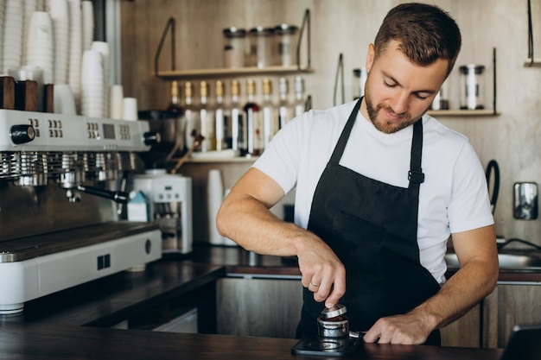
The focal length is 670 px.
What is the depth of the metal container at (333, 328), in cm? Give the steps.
Edge pixels: (317, 327), (349, 327)
True span ~ 7.1 cm
Apparent span = 349 - 317 = 32 px
Depth = focal length * true span / apparent span = 670 * 7.1 / 32 = 148.7 cm
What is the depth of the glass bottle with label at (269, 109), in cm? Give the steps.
Edge pixels: (266, 78), (269, 142)
True span ~ 34.9 cm
Apparent span = sqrt((269 - 266)**2 + (142 - 78)**2) = 64 px
Depth = focal length * true span / apparent span = 670 * 34.9 / 64 = 365.4 cm
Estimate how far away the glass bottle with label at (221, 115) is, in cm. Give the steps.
Edge pixels: (220, 80), (222, 150)
True span ~ 38.5 cm
Apparent span = sqrt((222 - 220)**2 + (150 - 80)**2) = 70 px
Depth = focal length * true span / apparent span = 670 * 38.5 / 70 = 368.5 cm
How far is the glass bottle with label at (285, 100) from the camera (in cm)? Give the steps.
Edge pixels: (282, 77), (281, 128)
True span ~ 27.6 cm
Apparent span = sqrt((282 - 281)**2 + (128 - 77)**2) = 51 px
Depth = focal length * true span / apparent span = 670 * 27.6 / 51 = 362.6 cm
